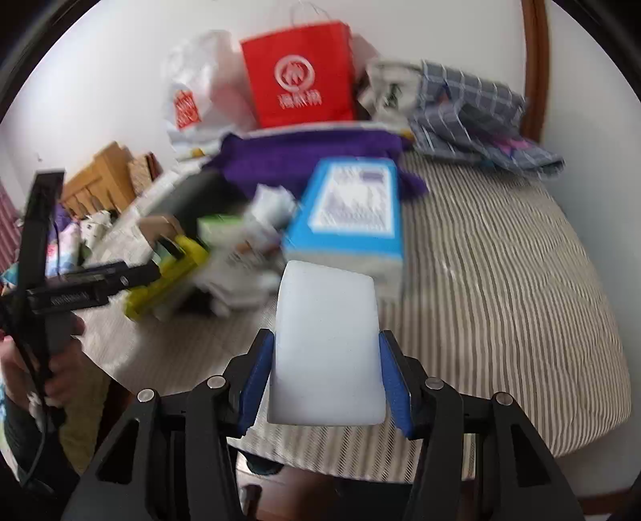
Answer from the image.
Based on this photo, what's the distance between point 437,346 and point 418,396, in millimeters?
122
checking depth order, point 228,411 or point 437,346 nearer the camera?
point 228,411
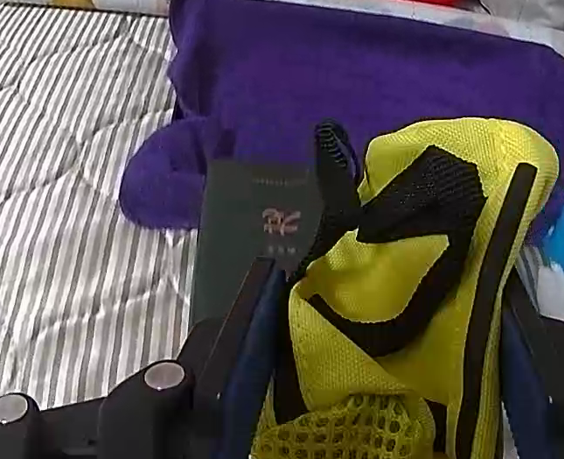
Based on this photo, what's the distance between point 156,189 and point 530,34, in millimeters?
383
checking depth order, point 156,189 or point 125,428 nearer the camera?
point 125,428
